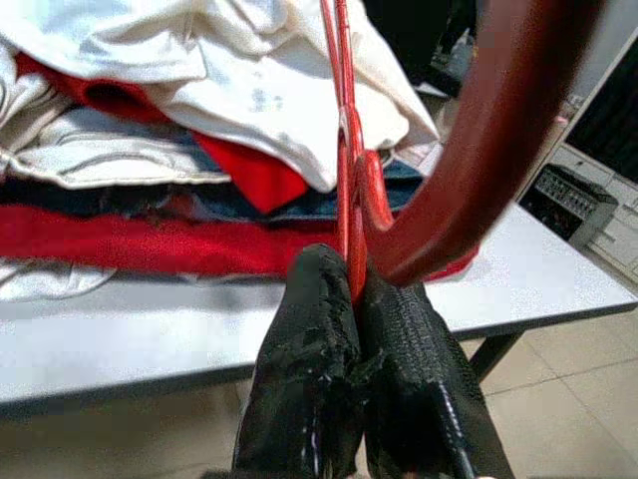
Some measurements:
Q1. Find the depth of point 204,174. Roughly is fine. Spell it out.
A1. Twenty-five centimetres.

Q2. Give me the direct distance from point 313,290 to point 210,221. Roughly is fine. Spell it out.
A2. Twenty-one centimetres.

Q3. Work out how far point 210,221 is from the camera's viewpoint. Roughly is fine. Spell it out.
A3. Twenty-six centimetres.

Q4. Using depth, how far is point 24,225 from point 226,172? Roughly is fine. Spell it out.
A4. Eleven centimetres.

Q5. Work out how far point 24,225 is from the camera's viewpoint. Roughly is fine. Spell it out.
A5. Twenty-one centimetres.

